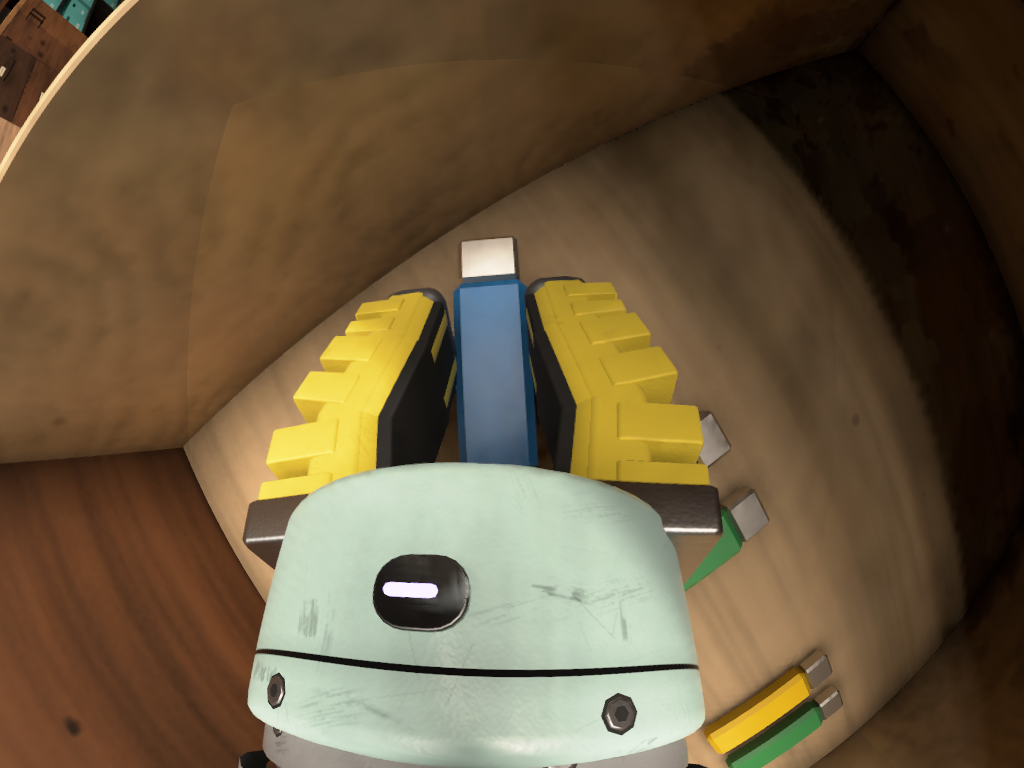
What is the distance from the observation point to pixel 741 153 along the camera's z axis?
0.17m

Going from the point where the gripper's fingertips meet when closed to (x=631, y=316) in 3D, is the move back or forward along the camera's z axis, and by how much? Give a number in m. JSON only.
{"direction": "back", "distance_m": 0.023}

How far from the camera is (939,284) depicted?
0.507 feet

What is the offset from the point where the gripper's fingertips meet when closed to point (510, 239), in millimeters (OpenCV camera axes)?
(6, -38, 14)

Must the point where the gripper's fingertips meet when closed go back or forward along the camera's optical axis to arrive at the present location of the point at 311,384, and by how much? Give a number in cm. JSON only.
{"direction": "back", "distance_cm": 3.2}

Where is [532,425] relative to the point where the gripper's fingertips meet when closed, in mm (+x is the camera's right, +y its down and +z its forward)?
(13, 23, 7)

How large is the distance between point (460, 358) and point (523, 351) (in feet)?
0.06

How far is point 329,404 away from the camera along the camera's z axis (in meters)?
0.08

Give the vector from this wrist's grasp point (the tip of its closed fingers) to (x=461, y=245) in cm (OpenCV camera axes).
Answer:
(-1.0, -3.6, 1.4)

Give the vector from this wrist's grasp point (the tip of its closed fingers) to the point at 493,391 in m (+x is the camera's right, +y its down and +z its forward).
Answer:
(0.001, 0.012, 0.007)

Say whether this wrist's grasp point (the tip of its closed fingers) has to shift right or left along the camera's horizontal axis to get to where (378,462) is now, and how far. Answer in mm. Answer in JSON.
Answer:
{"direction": "left", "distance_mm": 18}

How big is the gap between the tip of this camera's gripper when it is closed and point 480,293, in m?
0.02

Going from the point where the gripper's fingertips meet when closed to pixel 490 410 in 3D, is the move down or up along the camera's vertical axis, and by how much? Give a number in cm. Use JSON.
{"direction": "down", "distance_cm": 1.8}

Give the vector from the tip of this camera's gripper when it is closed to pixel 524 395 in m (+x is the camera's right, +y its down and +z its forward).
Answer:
(0.010, 0.013, 0.007)

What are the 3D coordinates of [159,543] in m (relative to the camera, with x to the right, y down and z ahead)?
(-0.160, 0.072, 0.129)

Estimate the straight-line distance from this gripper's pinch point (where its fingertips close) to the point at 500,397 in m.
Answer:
0.02

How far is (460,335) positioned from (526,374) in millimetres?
24

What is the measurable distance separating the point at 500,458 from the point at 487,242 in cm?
7.0

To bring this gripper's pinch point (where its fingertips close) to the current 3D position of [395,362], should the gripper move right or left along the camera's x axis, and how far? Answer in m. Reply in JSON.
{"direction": "left", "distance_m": 0.020}

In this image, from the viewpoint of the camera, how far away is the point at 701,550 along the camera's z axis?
2.21 inches
